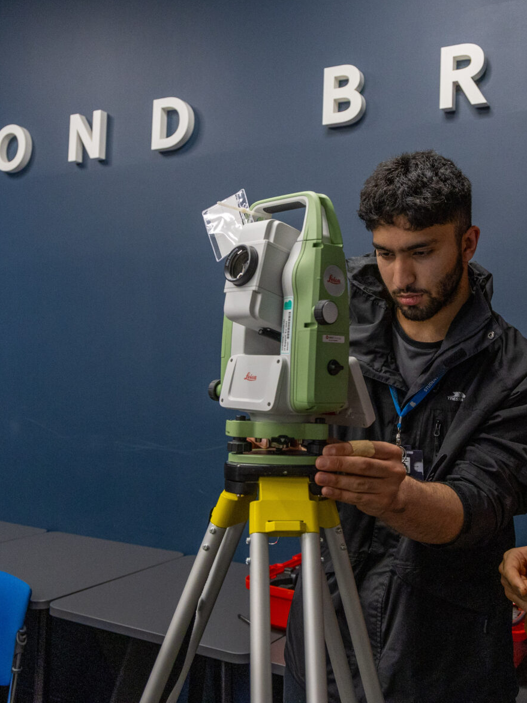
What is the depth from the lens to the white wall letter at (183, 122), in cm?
318.0
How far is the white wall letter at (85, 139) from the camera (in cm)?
342.8
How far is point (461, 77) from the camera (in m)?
2.490
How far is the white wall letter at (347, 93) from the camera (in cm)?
274.2
